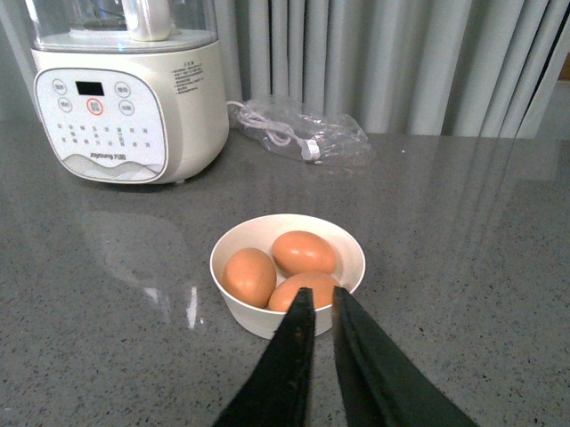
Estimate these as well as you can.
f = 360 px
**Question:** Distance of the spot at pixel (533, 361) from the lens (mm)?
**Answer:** ~251mm.

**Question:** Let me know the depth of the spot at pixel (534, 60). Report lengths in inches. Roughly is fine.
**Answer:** ~22in.

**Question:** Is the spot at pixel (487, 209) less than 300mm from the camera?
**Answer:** No.

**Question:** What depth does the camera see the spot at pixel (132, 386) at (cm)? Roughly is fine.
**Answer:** ~23cm.

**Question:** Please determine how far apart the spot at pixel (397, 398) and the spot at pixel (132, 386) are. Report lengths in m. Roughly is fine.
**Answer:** ~0.22m.

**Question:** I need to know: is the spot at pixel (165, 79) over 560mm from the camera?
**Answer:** No.

